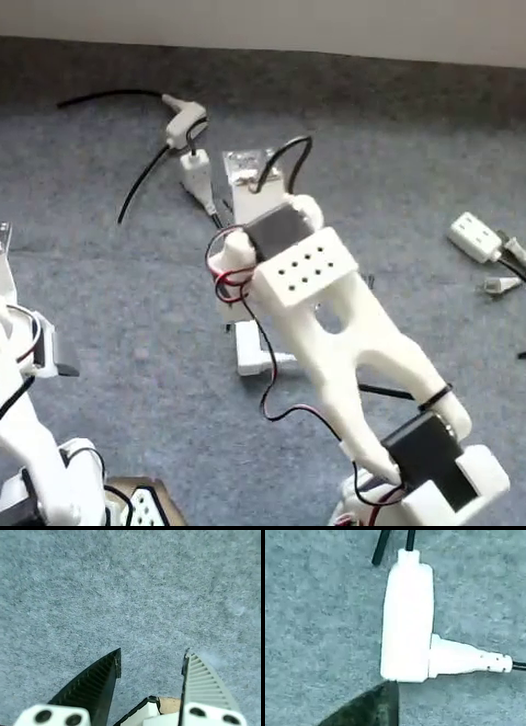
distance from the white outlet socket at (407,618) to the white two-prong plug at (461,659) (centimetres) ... 3.4
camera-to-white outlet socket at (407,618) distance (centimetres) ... 18.9
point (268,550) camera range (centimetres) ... 20.3
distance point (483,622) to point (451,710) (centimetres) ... 5.2
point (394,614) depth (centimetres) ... 19.1
